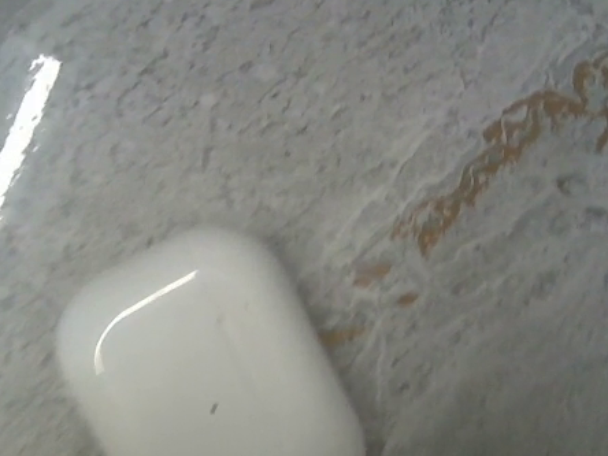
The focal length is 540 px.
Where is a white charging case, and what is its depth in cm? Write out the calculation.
Location: (211, 388)
Opposite edges: (103, 454), (318, 340)
Span in pixels = sqrt((318 - 103)^2 + (454 - 340)^2) = 243 px
True span ≈ 4.4 cm
Depth = focal length * true span / span in pixels = 540 * 4.4 / 243 = 9.8 cm
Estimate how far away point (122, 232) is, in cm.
10.9
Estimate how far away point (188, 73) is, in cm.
11.0
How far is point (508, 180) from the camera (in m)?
0.12
